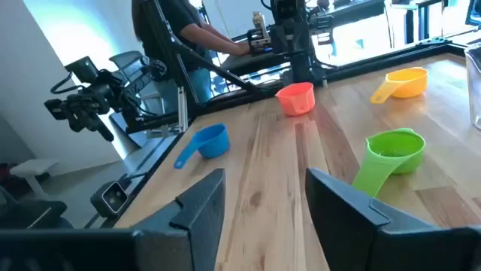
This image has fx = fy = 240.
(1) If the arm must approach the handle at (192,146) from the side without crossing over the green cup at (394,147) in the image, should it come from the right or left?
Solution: left
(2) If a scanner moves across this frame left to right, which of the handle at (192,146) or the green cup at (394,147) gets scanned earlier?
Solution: the handle
